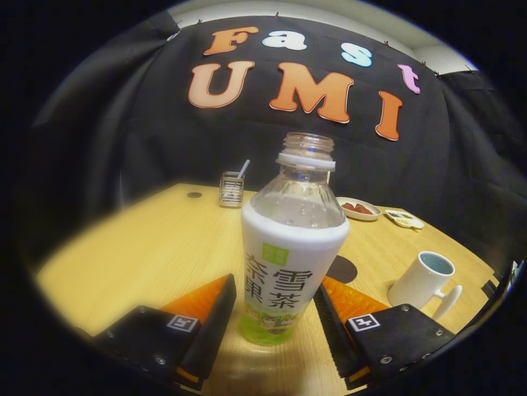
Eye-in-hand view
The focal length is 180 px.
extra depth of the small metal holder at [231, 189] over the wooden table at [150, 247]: 0.237 metres
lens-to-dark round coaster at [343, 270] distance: 0.262 metres
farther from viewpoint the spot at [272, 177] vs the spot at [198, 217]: the spot at [272, 177]
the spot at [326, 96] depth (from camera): 0.572 metres
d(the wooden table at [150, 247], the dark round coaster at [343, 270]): 0.336 metres
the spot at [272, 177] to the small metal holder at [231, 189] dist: 0.245 metres
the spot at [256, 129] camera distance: 0.634 metres
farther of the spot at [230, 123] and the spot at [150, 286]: the spot at [230, 123]
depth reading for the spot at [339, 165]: 0.665 metres
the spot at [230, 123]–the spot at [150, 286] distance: 0.649 metres
